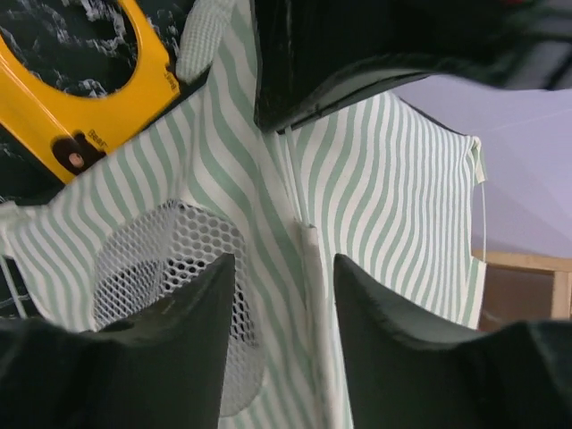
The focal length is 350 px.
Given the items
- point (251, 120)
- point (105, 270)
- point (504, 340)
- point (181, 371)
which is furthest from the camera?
point (105, 270)

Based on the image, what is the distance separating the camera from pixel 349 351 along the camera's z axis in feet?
0.383

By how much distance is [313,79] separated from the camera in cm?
11.7

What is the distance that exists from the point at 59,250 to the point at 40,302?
0.080 meters

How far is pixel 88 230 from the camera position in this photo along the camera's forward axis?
10.73 inches

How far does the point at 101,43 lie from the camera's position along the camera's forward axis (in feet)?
1.303

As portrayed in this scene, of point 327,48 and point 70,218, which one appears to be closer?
point 327,48

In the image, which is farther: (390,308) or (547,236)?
(547,236)

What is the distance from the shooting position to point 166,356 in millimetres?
66

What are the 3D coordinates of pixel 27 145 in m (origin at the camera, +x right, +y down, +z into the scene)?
(-0.260, -0.073, 0.343)

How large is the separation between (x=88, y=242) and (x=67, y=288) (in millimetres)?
61

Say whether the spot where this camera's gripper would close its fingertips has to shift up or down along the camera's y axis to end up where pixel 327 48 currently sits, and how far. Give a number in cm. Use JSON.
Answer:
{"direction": "up", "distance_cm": 7.1}

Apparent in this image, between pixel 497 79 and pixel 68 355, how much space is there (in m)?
0.081

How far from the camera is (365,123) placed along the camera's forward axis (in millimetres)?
245

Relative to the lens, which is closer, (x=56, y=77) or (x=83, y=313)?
(x=83, y=313)

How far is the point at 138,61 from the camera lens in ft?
1.275

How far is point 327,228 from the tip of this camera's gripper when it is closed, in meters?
0.093

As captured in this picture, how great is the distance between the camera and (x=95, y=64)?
0.393m

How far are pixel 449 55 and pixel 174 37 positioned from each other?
48.9 centimetres

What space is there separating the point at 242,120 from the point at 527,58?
144 mm

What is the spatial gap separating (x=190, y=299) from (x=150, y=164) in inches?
6.42

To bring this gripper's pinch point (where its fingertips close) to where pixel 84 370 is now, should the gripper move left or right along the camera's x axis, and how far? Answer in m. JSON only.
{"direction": "left", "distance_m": 0.025}

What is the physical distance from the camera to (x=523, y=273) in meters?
0.428

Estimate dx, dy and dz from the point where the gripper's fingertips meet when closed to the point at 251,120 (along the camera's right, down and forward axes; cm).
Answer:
(-1.8, -7.1, 3.5)

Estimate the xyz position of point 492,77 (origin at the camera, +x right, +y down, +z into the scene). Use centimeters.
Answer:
(3.7, -2.6, 6.4)

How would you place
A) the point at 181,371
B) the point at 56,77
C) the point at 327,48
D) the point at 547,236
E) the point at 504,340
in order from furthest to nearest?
the point at 547,236 → the point at 56,77 → the point at 327,48 → the point at 181,371 → the point at 504,340

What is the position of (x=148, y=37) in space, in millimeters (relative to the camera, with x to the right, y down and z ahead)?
(-161, -207, 397)
